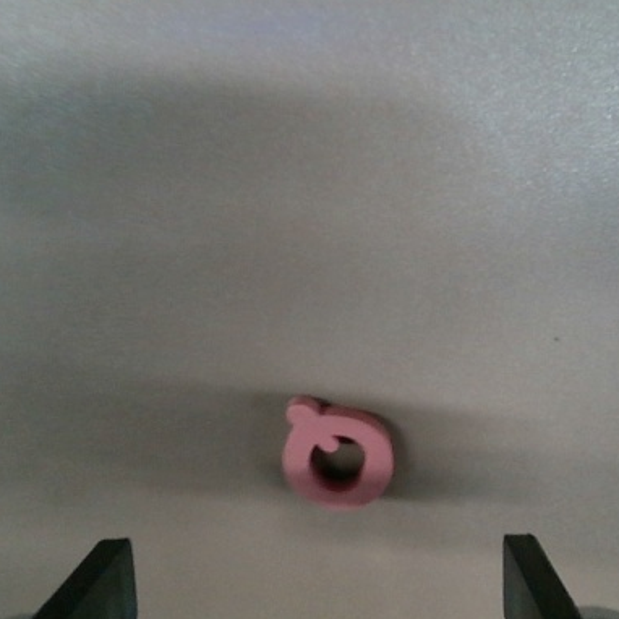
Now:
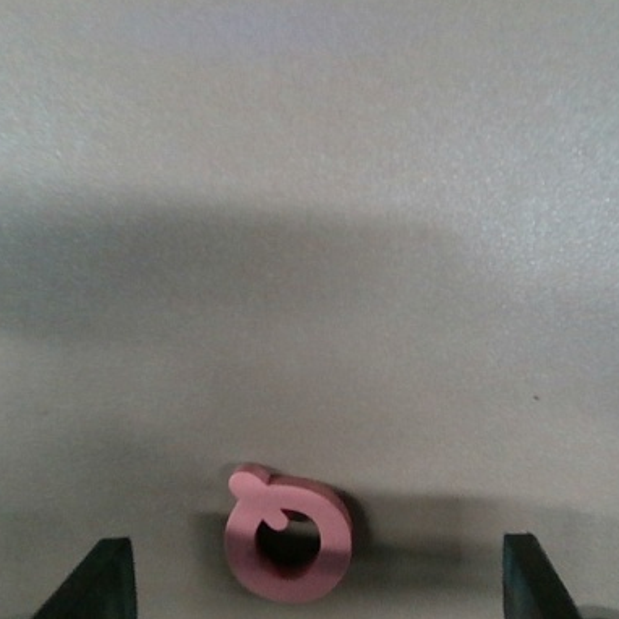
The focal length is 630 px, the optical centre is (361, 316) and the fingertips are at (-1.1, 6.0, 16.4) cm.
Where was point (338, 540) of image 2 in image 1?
[381, 460]
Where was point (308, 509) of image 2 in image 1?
[355, 434]
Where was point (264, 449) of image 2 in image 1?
[306, 368]
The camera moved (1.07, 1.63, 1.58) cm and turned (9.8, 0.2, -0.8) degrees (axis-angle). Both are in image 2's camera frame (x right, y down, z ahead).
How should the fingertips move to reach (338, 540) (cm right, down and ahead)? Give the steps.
In image 1: (381, 460)
Lens distortion: small
Without the rotation = (381, 460) rotated by (-9.8, -0.2, 0.8) degrees = (377, 579)
Parallax in x = 377 − 338 = 39 px
Pixels from centre = 377 − 361 = 16 px
Depth = (focal length × move right − pixels from centre × move ahead) ÷ parallax = (630 × 1.07 − 16 × 1.58) ÷ 39 = (674.1 − 25.28) ÷ 39 = 648.82 ÷ 39 = 16.6 cm
Right of the camera = (x − centre x) × depth ÷ focal length = (338 − 361) × 16.6 ÷ 630 = -0.6 cm
Down from the camera = (y − centre y) × depth ÷ focal length = (540 − 316) × 16.6 ÷ 630 = 5.9 cm
Offset = (right, down, depth) − fingertips = (-0.6, 5.9, 16.6) − (-1.1, 6.0, 16.4) = (0.5, -0.1, 0.2) cm
Between the fingers? yes
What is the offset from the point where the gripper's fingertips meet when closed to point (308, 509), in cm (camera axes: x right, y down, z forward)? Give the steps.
In image 1: (355, 434)
Lens distortion: small
Without the rotation = (355, 434) rotated by (-9.8, -0.2, 0.8) degrees = (350, 550)
Parallax in x = 350 − 308 = 42 px
Pixels from centre = 350 − 361 = -11 px
Depth = (focal length × move right − pixels from centre × move ahead) ÷ parallax = (630 × 1.07 − (-11) × 1.58) ÷ 42 = (674.1 − (-17.38)) ÷ 42 = 691.48 ÷ 42 = 16.5 cm
Right of the camera = (x − centre x) × depth ÷ focal length = (308 − 361) × 16.5 ÷ 630 = -1.4 cm
Down from the camera = (y − centre y) × depth ÷ focal length = (509 − 316) × 16.5 ÷ 630 = 5.1 cm
Offset = (right, down, depth) − fingertips = (-1.4, 5.1, 16.5) − (-1.1, 6.0, 16.4) = (-0.3, -0.9, 0.1) cm
Between the fingers? yes
